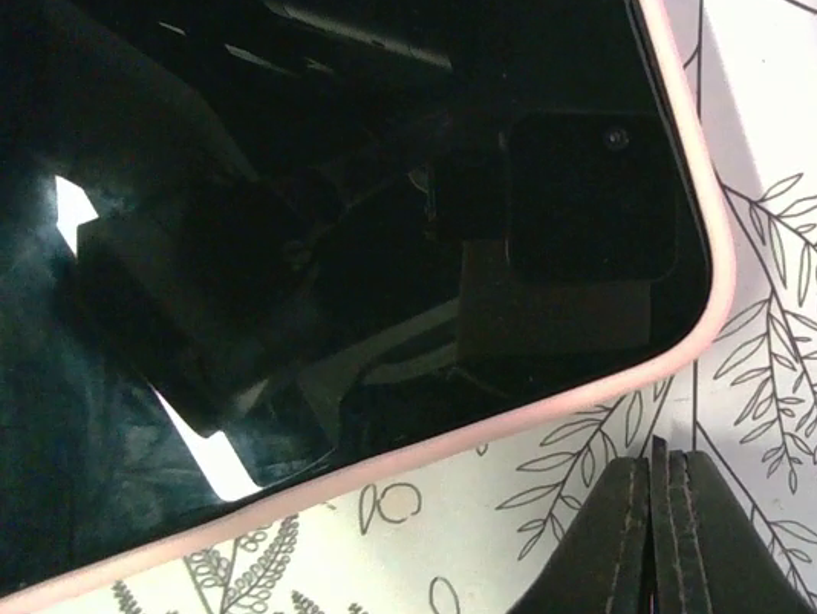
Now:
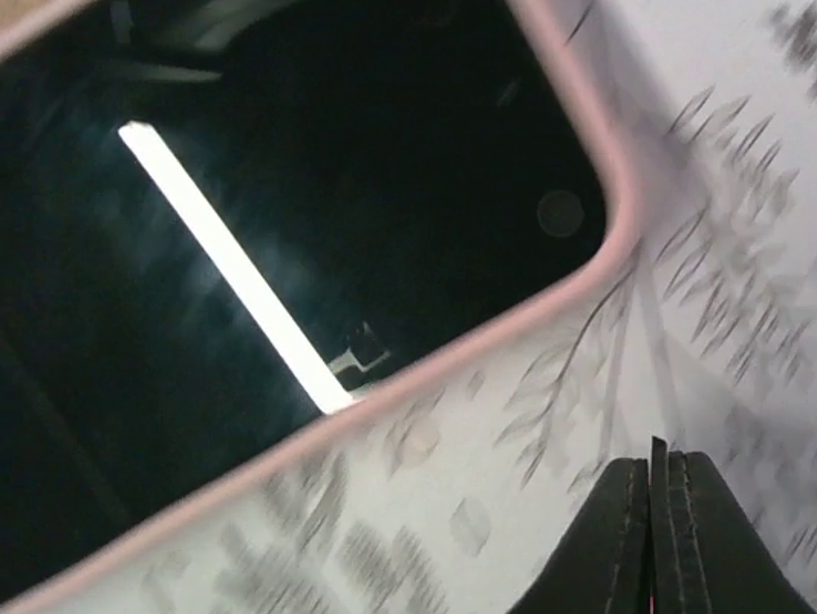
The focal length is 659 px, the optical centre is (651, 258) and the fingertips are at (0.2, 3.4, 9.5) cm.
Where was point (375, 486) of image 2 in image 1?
[334, 549]
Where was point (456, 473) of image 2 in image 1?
[440, 541]
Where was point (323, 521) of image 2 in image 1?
[257, 583]
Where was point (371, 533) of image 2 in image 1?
[316, 603]
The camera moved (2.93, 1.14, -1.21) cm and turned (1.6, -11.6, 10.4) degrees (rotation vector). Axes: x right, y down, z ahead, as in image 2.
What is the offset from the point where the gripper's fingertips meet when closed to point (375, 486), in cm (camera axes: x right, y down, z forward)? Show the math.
In image 1: (334, 549)
Lens distortion: small
With the camera's turn undone = (334, 549) rotated by (-1.6, 11.6, -10.4) degrees = (537, 590)
Parallax in x = 537 - 375 = 162 px
Pixels from centre = 537 - 651 = -114 px
Depth = (focal length * move right - pixels from centre * move ahead) / parallax = (659 * 2.93 - (-114) * (-1.21)) / 162 = (1930.87 - 137.94) / 162 = 1792.93 / 162 = 11.1 cm
Right of the camera = (x - centre x) * depth / focal length = (375 - 651) * 11.1 / 659 = -4.6 cm
Down from the camera = (y - centre y) * depth / focal length = (486 - 258) * 11.1 / 659 = 3.8 cm
Offset = (right, down, depth) - fingertips = (-4.6, 3.8, 11.1) - (0.2, 3.4, 9.5) = (-4.8, 0.4, 1.6) cm
Would closing now pinch that exact spot? maybe
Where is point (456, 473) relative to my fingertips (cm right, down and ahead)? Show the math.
In image 1: (440, 541)
Lens distortion: small
With the camera's turn undone = (440, 541) rotated by (-1.6, 11.6, -10.4) degrees = (632, 574)
Parallax in x = 632 - 456 = 176 px
Pixels from centre = 632 - 651 = -19 px
Depth = (focal length * move right - pixels from centre * move ahead) / parallax = (659 * 2.93 - (-19) * (-1.21)) / 176 = (1930.87 - 22.99) / 176 = 1907.88 / 176 = 10.8 cm
Right of the camera = (x - centre x) * depth / focal length = (456 - 651) * 10.8 / 659 = -3.2 cm
Down from the camera = (y - centre y) * depth / focal length = (473 - 258) * 10.8 / 659 = 3.5 cm
Offset = (right, down, depth) - fingertips = (-3.2, 3.5, 10.8) - (0.2, 3.4, 9.5) = (-3.4, 0.1, 1.3) cm
Would closing now pinch that exact spot? maybe
